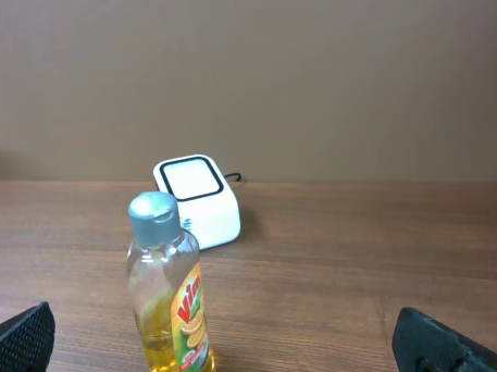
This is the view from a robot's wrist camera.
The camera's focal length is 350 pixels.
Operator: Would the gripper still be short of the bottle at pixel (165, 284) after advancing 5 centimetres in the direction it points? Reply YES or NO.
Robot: YES
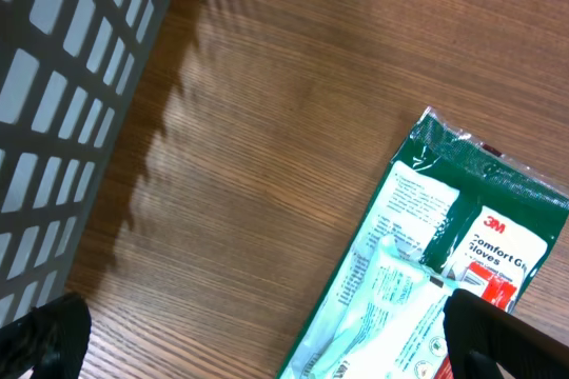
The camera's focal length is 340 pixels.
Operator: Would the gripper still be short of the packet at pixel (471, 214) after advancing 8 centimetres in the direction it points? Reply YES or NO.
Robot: YES
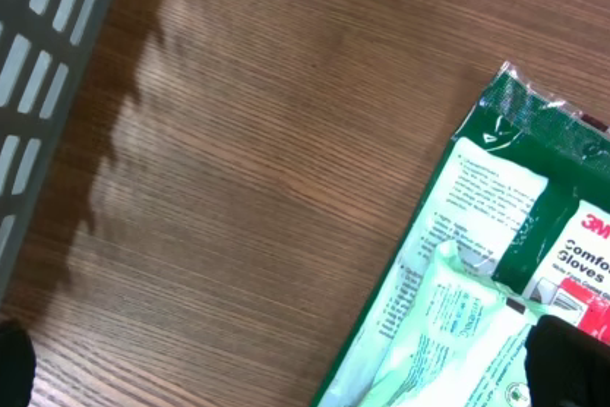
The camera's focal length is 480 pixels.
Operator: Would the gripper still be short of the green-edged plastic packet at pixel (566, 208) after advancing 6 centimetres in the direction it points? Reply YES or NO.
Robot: YES
